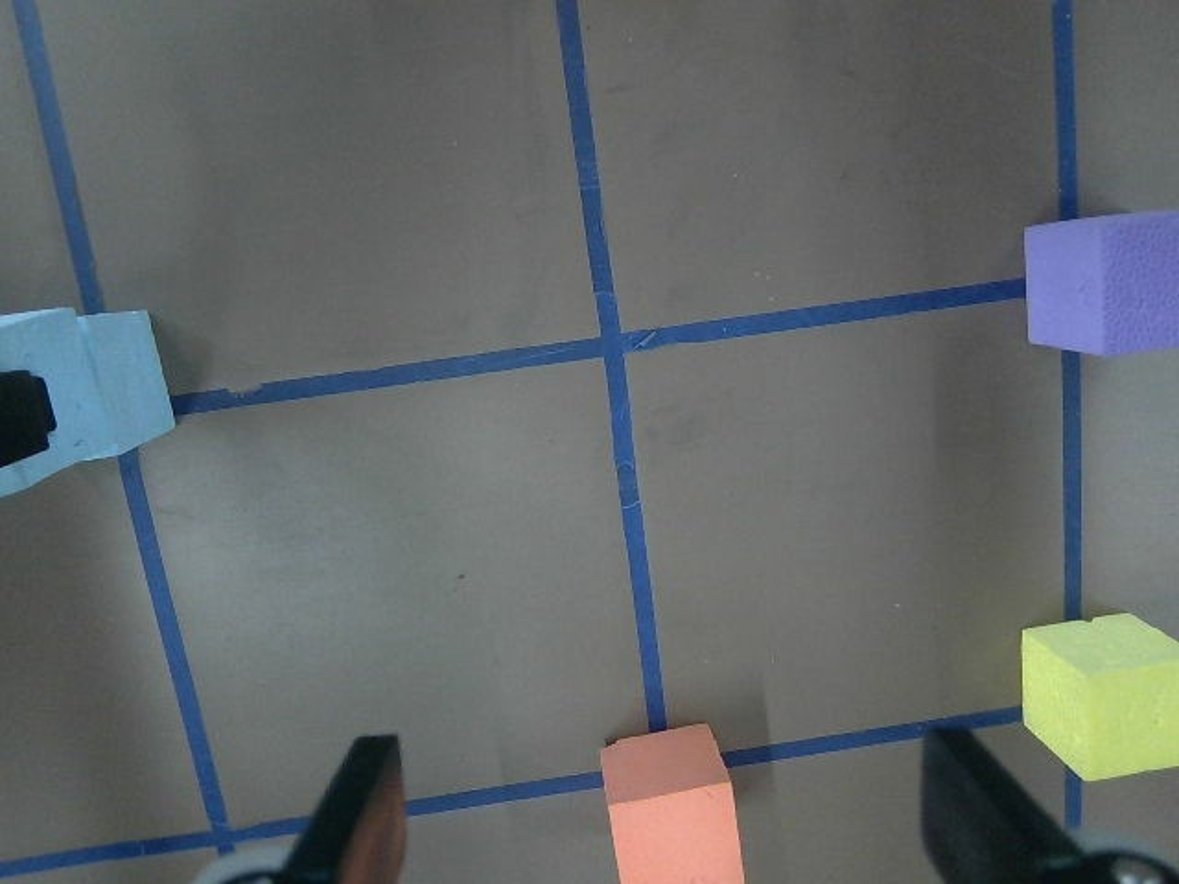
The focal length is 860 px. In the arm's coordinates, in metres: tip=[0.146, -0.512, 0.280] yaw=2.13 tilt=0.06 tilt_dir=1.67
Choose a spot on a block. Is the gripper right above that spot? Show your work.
Block: at (1102, 676)
Going straight down, the gripper lands at: (586, 478)
Offset right in the picture ≈ 0.249 m
Offset up in the picture ≈ -0.097 m
Picture right, in the arm's axes = (cos(yaw), sin(yaw)) = (cos(2.13), sin(2.13)) = (-0.531, 0.848)
Picture up, in the arm's axes = (-sin(yaw), cos(yaw)) = (-0.848, -0.531)
Move = offset right * picture right + offset up * picture up = 0.249 * (-0.531, 0.848) + (-0.097) * (-0.848, -0.531) = (-0.050, 0.263) m
New position = tip + move = (0.146, -0.512) + (-0.050, 0.263) = (0.096, -0.249) m
Distance to move = sqrt((-0.050)^2 + 0.263^2) = 0.268 m
Lined up (within 0.02 m)? 0.268 >= 0.02, so no
